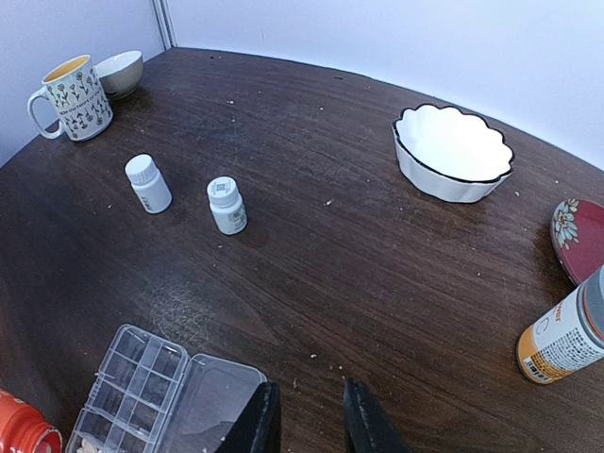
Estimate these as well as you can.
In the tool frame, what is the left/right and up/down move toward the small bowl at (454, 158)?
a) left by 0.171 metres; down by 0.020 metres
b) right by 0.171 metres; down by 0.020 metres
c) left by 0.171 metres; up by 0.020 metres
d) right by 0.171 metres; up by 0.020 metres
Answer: d
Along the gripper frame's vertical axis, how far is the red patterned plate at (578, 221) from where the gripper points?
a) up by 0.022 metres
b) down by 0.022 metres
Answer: b
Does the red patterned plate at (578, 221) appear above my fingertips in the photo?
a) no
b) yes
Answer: b
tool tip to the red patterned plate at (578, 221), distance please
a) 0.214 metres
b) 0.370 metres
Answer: b
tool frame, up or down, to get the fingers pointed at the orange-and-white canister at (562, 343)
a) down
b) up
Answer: a
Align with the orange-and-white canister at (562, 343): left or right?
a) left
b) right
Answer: b
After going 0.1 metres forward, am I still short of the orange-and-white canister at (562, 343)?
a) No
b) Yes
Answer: a
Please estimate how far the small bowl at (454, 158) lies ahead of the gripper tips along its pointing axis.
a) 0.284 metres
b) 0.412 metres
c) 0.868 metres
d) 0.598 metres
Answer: a
